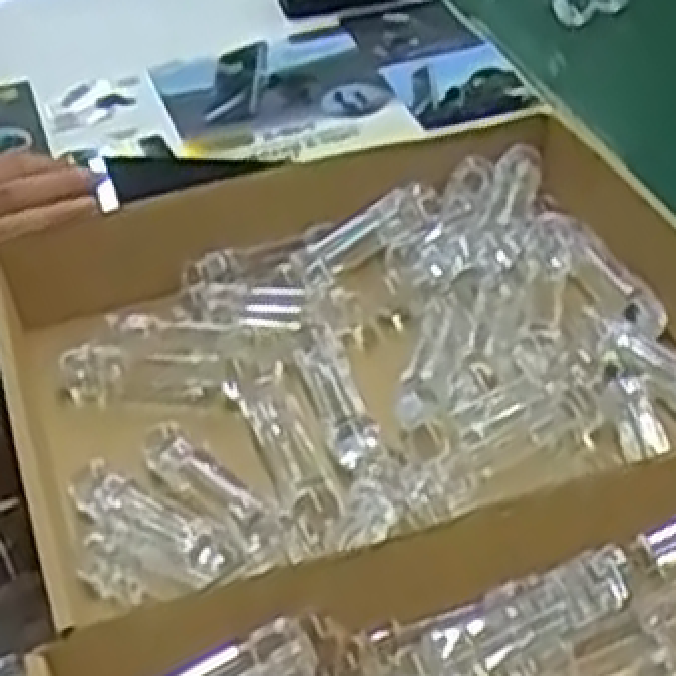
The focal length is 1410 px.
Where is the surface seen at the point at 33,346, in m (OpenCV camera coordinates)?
(-0.150, 0.004, 0.702)

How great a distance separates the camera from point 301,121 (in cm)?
88.4

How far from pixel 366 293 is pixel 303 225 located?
60 millimetres

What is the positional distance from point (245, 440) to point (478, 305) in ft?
0.43

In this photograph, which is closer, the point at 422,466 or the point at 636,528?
the point at 636,528

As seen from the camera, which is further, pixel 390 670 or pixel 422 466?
pixel 422 466

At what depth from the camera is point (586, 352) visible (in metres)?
0.63

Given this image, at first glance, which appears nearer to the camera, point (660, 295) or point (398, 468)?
point (398, 468)

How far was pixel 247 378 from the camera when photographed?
0.65m

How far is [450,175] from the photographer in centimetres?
73.2

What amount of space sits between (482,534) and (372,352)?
193mm

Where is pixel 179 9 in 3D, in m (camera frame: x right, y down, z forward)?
(-0.127, -0.263, 1.122)

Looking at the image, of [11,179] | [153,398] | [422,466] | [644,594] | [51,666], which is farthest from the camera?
[11,179]

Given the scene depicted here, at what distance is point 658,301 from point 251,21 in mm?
525

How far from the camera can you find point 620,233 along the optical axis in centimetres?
68.8

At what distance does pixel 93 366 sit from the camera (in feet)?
2.17

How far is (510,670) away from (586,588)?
0.04m

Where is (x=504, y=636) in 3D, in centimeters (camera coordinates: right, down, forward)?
(5.8, 10.3, 49.4)

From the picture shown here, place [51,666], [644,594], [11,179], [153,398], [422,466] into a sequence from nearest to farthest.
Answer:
[51,666] → [644,594] → [422,466] → [153,398] → [11,179]

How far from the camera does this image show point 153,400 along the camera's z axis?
0.66 metres

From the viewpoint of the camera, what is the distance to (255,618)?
0.49 metres

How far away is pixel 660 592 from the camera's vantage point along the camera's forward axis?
1.678 ft

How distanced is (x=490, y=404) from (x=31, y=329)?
9.80 inches
